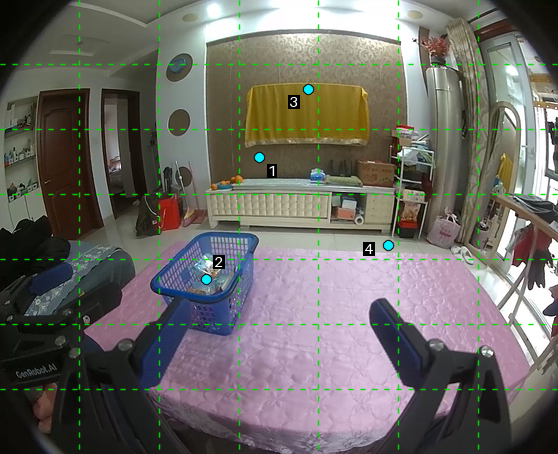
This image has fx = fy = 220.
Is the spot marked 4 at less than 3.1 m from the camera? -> yes
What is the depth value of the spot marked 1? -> 2.05 m, roughly.
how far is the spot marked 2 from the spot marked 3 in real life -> 1.90 m
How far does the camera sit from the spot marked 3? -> It's 1.62 m away.
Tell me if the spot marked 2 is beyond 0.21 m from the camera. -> yes
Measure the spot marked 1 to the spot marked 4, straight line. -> It's about 1.48 m.
